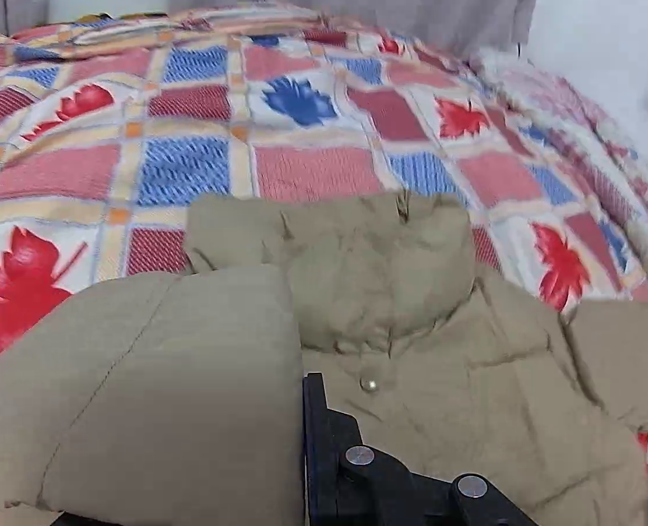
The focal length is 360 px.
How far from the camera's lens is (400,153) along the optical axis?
1.513 feet

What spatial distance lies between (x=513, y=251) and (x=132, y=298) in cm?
42.0

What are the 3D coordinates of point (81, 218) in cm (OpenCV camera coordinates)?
(-21.9, -4.6, 27.2)

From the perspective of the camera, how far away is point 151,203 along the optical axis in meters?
0.314

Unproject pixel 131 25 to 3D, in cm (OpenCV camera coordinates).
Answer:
(-32.1, -42.6, 45.9)

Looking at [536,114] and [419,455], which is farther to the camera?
[536,114]

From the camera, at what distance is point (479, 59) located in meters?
0.878

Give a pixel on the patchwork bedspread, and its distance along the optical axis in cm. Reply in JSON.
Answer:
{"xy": [189, 168], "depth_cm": 35.0}

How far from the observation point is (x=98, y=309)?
0.368ft

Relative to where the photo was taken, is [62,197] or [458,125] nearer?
[62,197]

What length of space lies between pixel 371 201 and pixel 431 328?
0.130 meters

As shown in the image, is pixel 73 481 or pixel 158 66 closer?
pixel 73 481

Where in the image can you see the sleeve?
(154,395)

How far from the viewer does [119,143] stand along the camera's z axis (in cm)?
32.6

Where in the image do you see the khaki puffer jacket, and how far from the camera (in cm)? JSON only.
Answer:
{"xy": [457, 395], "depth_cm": 24.3}

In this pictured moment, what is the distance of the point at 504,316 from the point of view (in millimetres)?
287

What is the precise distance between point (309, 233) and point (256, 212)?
4.5 centimetres

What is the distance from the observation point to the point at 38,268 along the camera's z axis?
0.768 feet

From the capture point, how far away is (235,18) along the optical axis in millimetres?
545

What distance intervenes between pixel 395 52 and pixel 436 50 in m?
0.277
